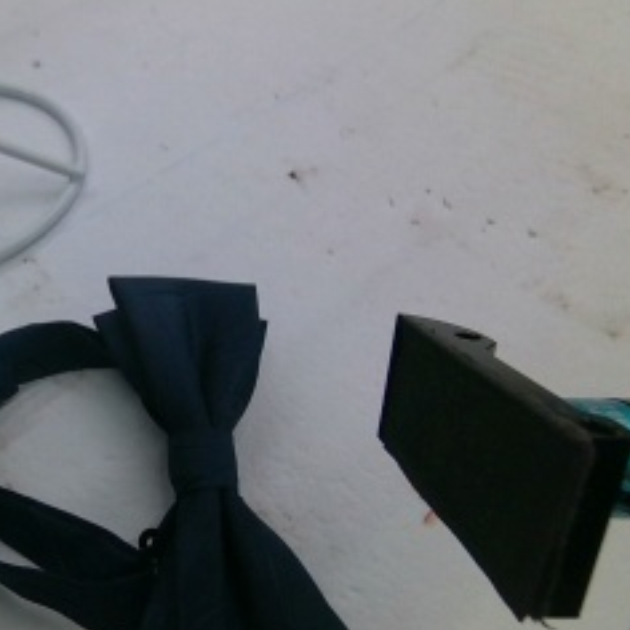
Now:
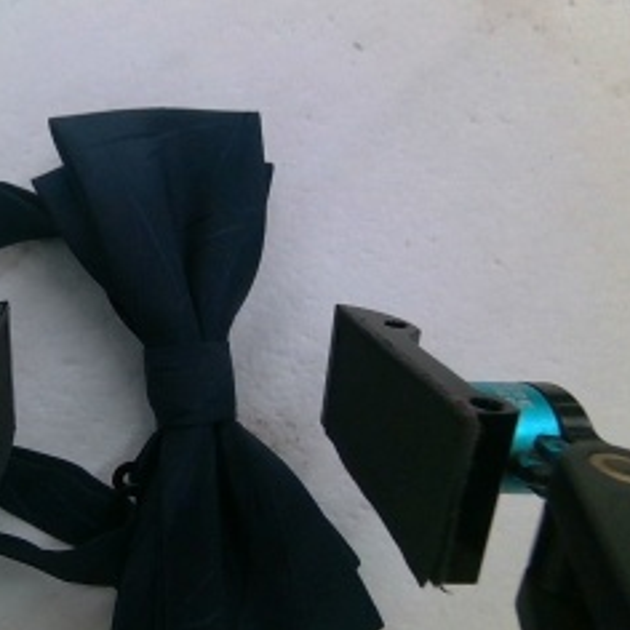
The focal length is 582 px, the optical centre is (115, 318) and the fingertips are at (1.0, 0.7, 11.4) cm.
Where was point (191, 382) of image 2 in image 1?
[202, 456]
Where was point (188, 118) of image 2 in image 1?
[205, 286]
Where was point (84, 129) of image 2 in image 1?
[132, 284]
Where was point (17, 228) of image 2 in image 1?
[80, 356]
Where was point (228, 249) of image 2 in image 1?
[232, 369]
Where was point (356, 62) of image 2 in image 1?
[329, 262]
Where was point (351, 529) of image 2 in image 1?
[341, 607]
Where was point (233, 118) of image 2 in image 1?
[237, 288]
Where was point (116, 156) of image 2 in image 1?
[154, 302]
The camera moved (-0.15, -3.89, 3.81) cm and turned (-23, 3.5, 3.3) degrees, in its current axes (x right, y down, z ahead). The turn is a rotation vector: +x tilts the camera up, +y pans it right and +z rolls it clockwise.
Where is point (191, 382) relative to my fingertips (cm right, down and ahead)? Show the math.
In image 1: (202, 456)
Lens distortion: small
Corrected for the turn = (202, 456) rotated by (23, -3.5, -3.3) degrees = (166, 215)
Shift in y = 215 − 382 = -167 px
Pixels from centre = 215 − 318 = -103 px
Depth = (focal length × move down − pixels from centre × move ahead) ÷ shift = (582 × (-3.89) − (-103) × 3.81) ÷ (-167) = (-2263.98 − (-392.43)) ÷ (-167) = -1871.55 ÷ (-167) = 11.2 cm
Right of the camera = (x − centre x) × depth ÷ focal length = (191 − 115) × 11.2 ÷ 582 = 1.5 cm
Down from the camera = (y − centre y) × depth ÷ focal length = (382 − 318) × 11.2 ÷ 582 = 1.2 cm
Offset = (right, down, depth) − fingertips = (1.5, 1.2, 11.2) − (1.0, 0.7, 11.4) = (0.5, 0.5, -0.2) cm
Between the fingers? yes
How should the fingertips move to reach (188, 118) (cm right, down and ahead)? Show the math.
In image 1: (205, 286)
Lens distortion: small
Corrected for the turn = (205, 286) rotated by (23, -3.5, -3.3) degrees = (167, 29)
Shift in y = 29 − 118 = -89 px
Pixels from centre = 29 − 318 = -289 px
Depth = (focal length × move down − pixels from centre × move ahead) ÷ shift = (582 × (-3.89) − (-289) × 3.81) ÷ (-89) = (-2263.98 − (-1101.09)) ÷ (-89) = -1162.89 ÷ (-89) = 13.1 cm
Right of the camera = (x − centre x) × depth ÷ focal length = (188 − 115) × 13.1 ÷ 582 = 1.6 cm
Down from the camera = (y − centre y) × depth ÷ focal length = (118 − 318) × 13.1 ÷ 582 = -4.5 cm
Offset = (right, down, depth) − fingertips = (1.6, -4.5, 13.1) − (1.0, 0.7, 11.4) = (0.6, -5.2, 1.7) cm
Between the fingers? no
